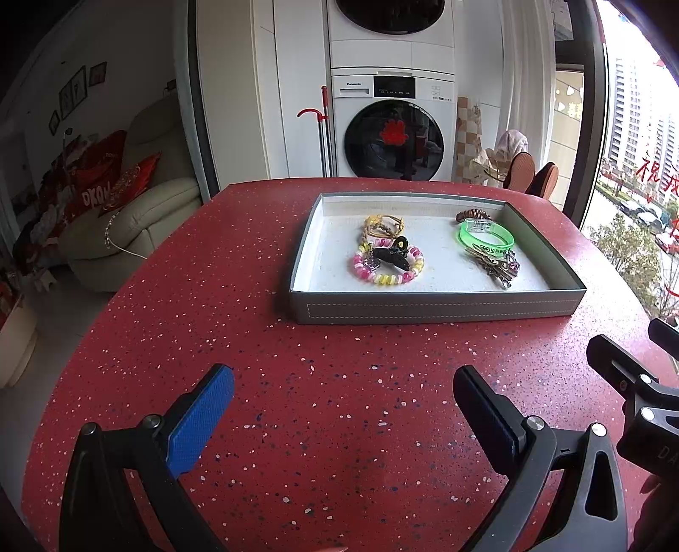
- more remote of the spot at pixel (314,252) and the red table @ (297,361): The spot at pixel (314,252)
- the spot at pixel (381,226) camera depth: 0.317m
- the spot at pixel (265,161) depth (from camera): 0.974m
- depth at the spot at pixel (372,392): 0.169m
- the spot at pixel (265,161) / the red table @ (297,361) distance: 1.027m
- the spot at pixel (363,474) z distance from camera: 0.126m
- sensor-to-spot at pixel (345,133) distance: 1.109m
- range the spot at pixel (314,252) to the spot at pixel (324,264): 0.022m
